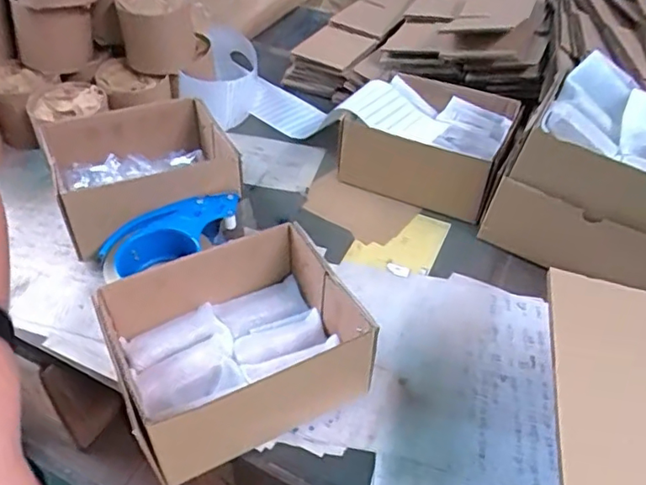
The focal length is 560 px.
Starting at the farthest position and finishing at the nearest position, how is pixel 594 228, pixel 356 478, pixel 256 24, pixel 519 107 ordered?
pixel 256 24 > pixel 519 107 > pixel 594 228 > pixel 356 478

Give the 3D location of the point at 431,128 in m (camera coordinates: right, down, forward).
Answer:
(0.134, -0.142, 0.706)

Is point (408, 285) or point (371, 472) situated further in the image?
point (408, 285)

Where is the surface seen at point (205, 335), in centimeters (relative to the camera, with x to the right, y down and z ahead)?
(-10.4, 8.3, 49.5)

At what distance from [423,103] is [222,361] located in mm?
430

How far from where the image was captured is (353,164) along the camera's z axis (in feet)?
2.285

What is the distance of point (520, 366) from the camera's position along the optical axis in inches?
20.65

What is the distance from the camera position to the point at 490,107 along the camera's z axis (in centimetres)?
72.0

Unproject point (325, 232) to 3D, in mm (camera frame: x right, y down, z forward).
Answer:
(3, -12, 659)

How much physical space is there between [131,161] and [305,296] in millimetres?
270

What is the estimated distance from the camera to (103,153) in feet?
2.120

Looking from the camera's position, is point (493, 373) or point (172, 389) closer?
point (172, 389)

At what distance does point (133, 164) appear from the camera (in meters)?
0.634

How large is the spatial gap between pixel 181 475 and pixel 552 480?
292 millimetres

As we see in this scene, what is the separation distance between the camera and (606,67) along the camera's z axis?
620 millimetres

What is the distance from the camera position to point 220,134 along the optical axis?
2.023 feet

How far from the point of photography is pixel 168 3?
0.724 meters

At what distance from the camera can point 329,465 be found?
449 mm

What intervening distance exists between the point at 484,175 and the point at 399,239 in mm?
116

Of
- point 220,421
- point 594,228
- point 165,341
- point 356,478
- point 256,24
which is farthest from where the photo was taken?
point 256,24

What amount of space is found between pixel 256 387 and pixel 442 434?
0.175 m

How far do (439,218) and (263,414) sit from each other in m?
0.351

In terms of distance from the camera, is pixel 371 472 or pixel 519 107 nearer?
pixel 371 472
